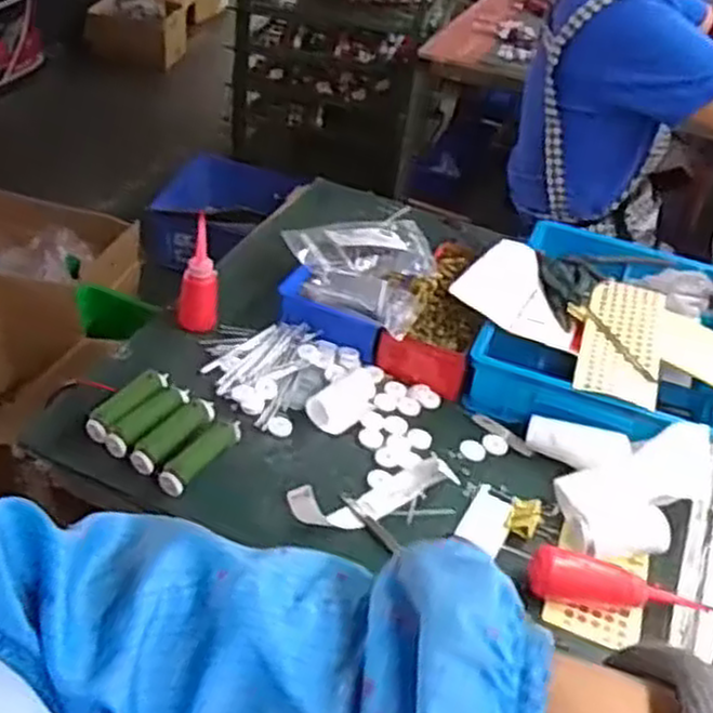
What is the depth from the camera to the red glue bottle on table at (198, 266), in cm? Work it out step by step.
Opposite edges: (200, 213), (200, 334)
True size parallel to the image plane ≈ 15.7 cm
Apparent size = 334 - 213 = 121 px
Focal length ≈ 810 px
Depth = focal length * true size / apparent size = 810 * 15.7 / 121 = 105.1 cm
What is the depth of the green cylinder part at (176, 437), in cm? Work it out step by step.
Opposite edges: (133, 468), (207, 402)
True size parallel to the image plane ≈ 10.9 cm
Apparent size = sqrt((207 - 133)^2 + (468 - 402)^2) = 99 px
Depth = focal length * true size / apparent size = 810 * 10.9 / 99 = 89.2 cm
